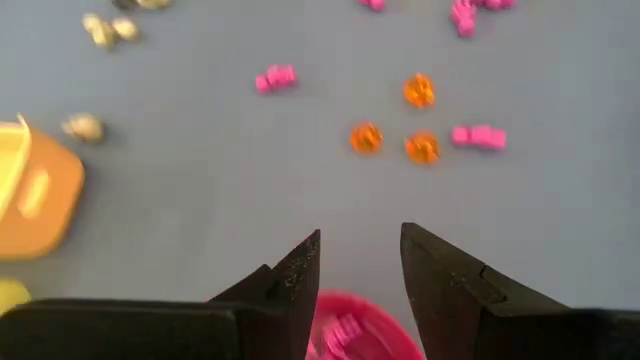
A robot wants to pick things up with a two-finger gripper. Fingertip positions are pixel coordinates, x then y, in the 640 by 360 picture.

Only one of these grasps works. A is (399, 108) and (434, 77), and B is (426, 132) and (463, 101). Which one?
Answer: A

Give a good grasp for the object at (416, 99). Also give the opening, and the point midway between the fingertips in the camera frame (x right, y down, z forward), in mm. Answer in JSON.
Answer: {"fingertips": [[412, 71], [423, 119]], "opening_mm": 44, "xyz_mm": [75, -70, 255]}

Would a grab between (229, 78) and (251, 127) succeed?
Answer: No

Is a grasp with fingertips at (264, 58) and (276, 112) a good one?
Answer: Yes

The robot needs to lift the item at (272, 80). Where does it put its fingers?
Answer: [[271, 56], [286, 110]]

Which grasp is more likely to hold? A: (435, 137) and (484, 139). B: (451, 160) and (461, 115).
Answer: B

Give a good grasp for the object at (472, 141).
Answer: [[472, 161], [478, 121]]

